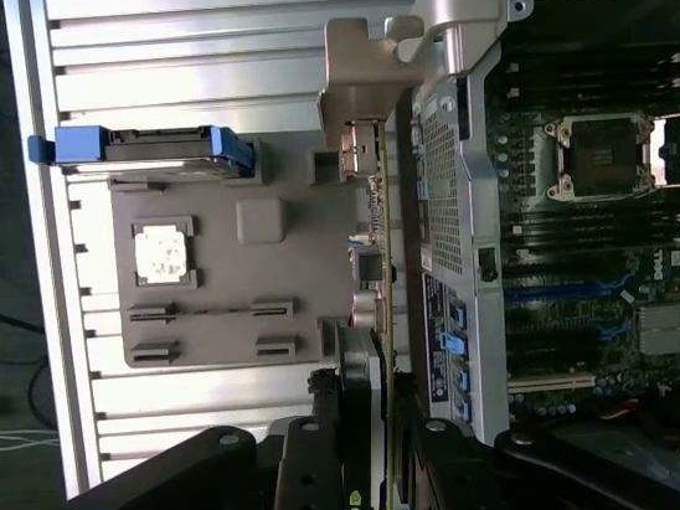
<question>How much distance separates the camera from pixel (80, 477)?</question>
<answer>It's roughly 46.3 cm from the lens.</answer>
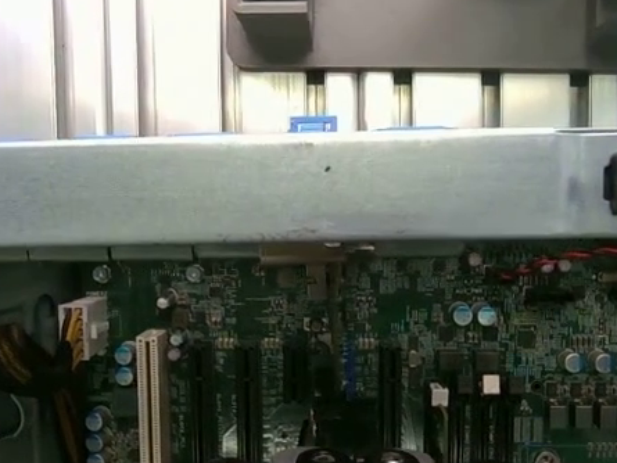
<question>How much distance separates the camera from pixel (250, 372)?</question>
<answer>It's roughly 22.8 cm from the lens.</answer>
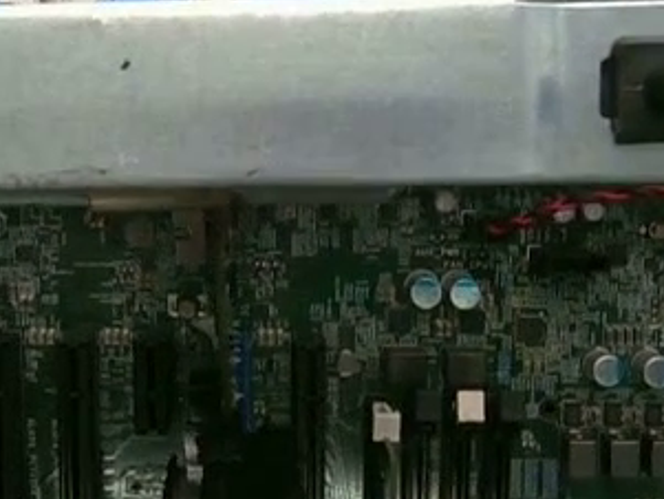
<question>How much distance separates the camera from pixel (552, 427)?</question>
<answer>It's roughly 24.0 cm from the lens.</answer>
